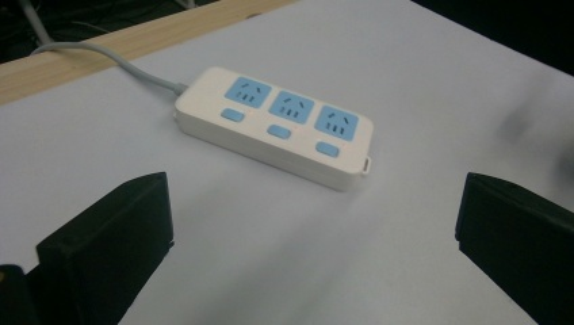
depth of pixel (234, 230): 21.6 centimetres
closest between pixel (452, 68) and pixel (131, 149): pixel (131, 149)
more remote of pixel (150, 46) and pixel (366, 194): pixel (150, 46)
measured depth of pixel (282, 106): 26.0 centimetres
pixel (71, 163) z-depth: 23.2 centimetres
spatial distance pixel (131, 149) to pixel (366, 194): 20.2 centimetres
